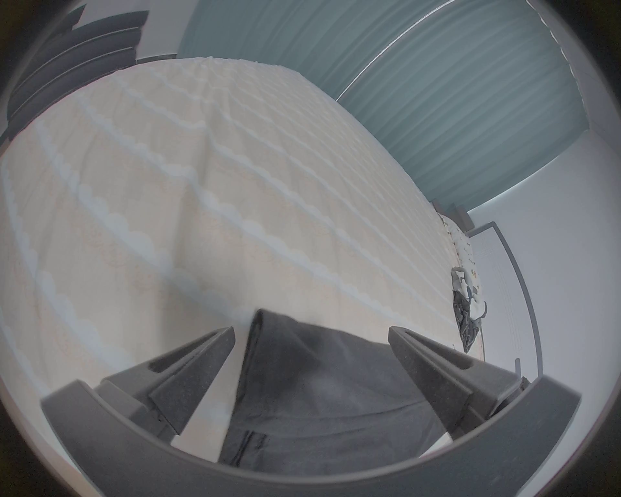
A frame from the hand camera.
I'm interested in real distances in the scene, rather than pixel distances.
Between the spot at pixel [413, 307] and the spot at pixel [280, 151], the distance is 37.8 cm.
The spot at pixel [388, 181] sits 55.3 cm from the camera.
From where the picture was taken, the spot at pixel [413, 307] is about 29.7 cm away.
The spot at pixel [409, 179] appears at a camera distance of 94.3 cm.
In this image, the depth of the spot at pixel [294, 318] is roughly 15.1 cm.
